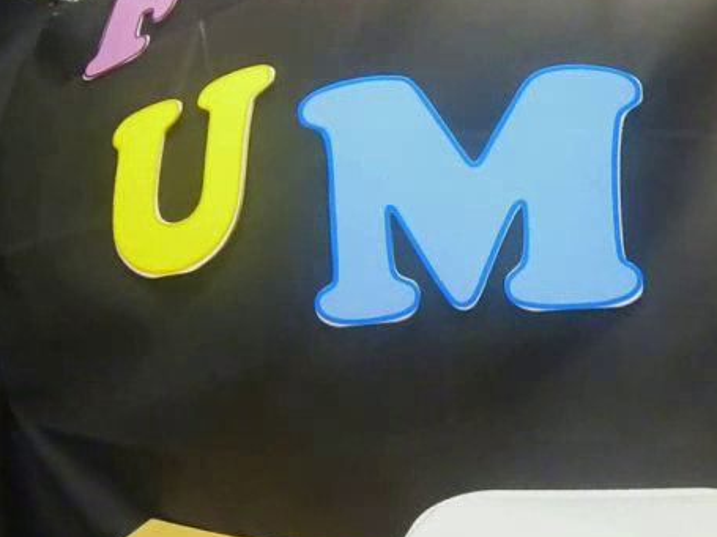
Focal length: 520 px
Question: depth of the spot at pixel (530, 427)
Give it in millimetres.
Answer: About 463mm.

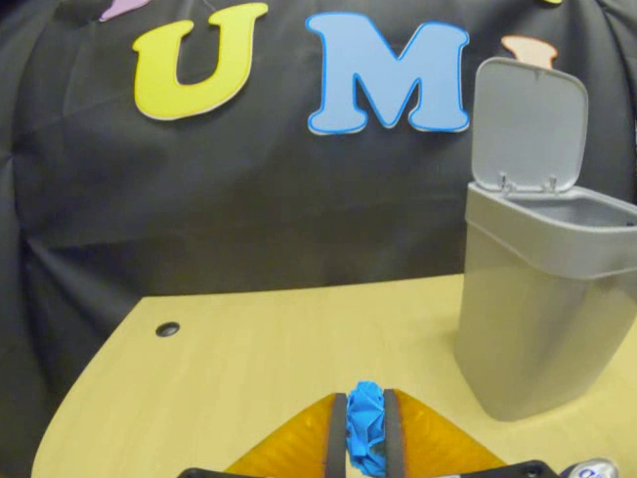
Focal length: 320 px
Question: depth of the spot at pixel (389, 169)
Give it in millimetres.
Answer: About 597mm.

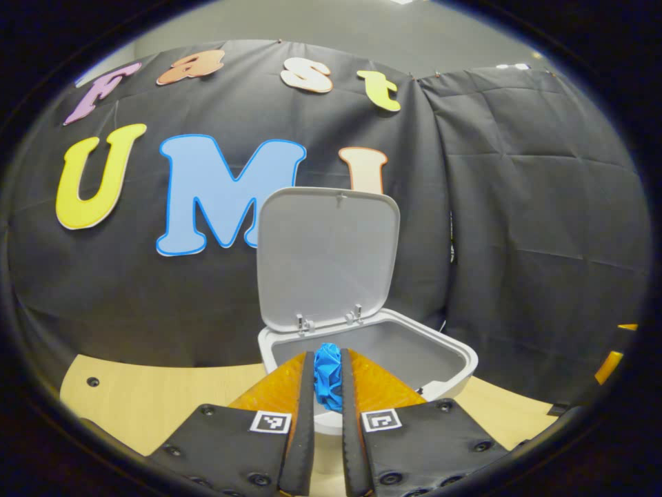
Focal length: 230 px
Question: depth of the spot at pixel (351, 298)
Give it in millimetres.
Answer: About 350mm.

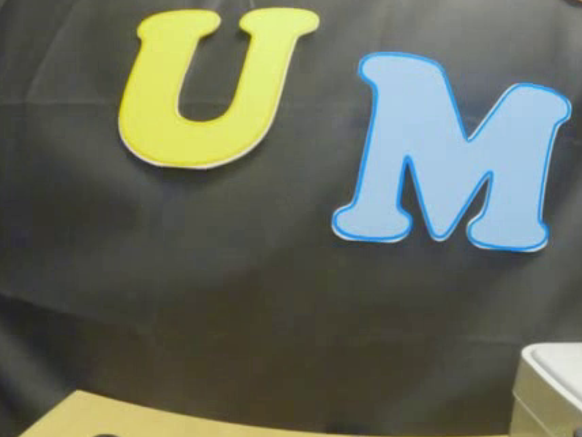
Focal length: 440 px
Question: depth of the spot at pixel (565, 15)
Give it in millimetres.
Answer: About 692mm.

